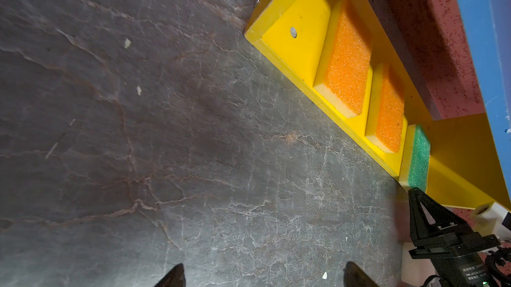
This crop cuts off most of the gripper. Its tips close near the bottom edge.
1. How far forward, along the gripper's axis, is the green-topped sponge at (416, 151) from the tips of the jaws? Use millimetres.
258
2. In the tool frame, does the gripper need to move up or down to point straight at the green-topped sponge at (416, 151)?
down
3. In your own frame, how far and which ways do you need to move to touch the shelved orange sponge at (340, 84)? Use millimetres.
right: 88 / up: 70 / forward: 165
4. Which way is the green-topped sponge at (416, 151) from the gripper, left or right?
right
